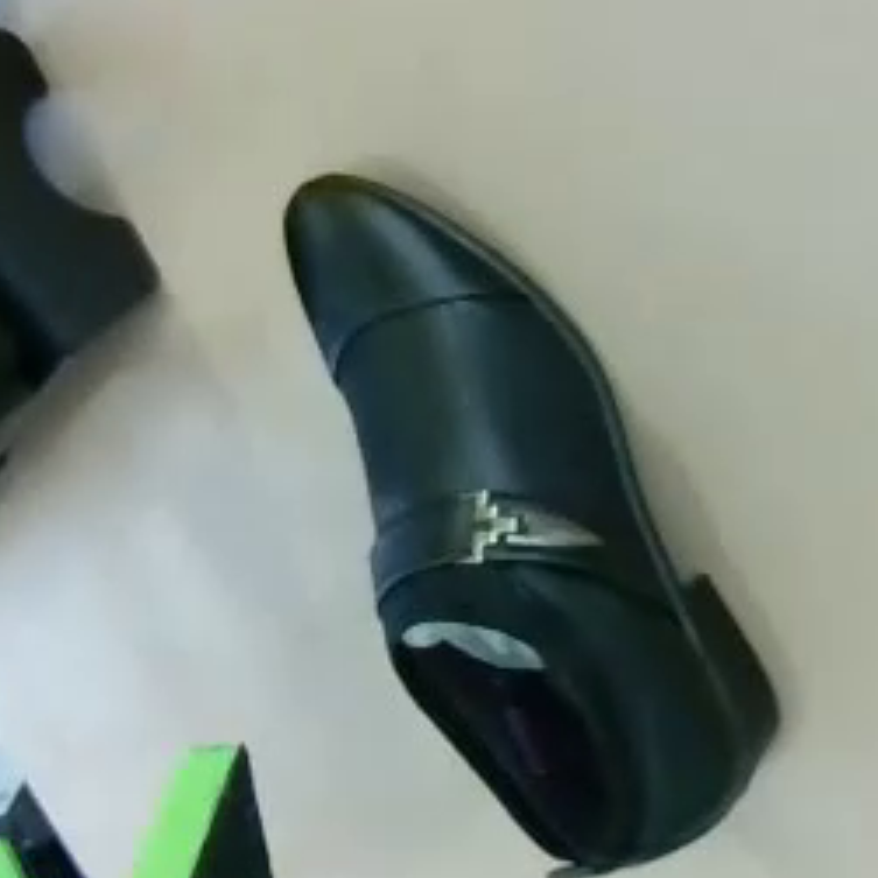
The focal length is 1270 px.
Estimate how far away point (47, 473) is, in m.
0.697
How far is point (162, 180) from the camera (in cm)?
55.6
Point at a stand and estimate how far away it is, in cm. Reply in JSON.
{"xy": [22, 187], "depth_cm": 54.5}
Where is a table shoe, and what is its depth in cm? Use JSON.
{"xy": [515, 515], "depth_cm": 40.2}
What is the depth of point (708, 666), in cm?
41.9
